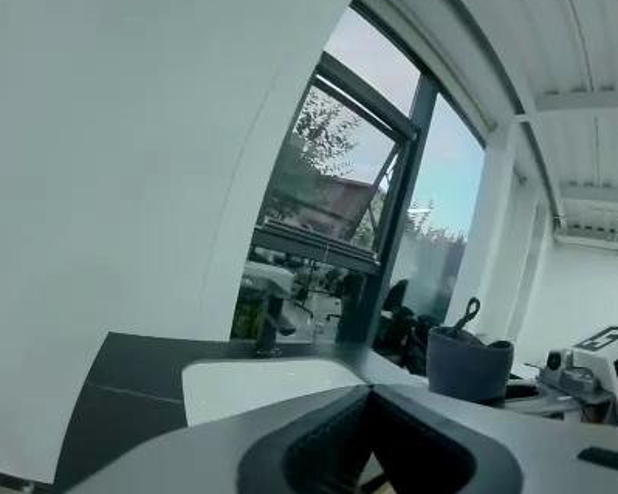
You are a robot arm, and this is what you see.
Q: How far off is the faucet at column 268, row 329 from whoever took this picture (feet)? Use a full sentence.
A: The estimated depth of the faucet at column 268, row 329 from the camera is 2.1 ft.
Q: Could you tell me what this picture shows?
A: It shows a tilted view of a bright room with a dark countertop, a white sink, a dark grey container and a tall dark-framed window with trees and sky outside, with dark gripper fingers at the bottom edge.
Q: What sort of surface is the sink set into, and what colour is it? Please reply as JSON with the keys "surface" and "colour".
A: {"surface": "countertop", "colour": "dark grey"}
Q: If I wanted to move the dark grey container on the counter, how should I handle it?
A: Grip it gently by its sides and keep it upright so that nothing inside spills out.
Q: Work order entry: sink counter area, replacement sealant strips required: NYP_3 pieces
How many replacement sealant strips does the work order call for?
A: The work order calls for NYP_3 pieces.
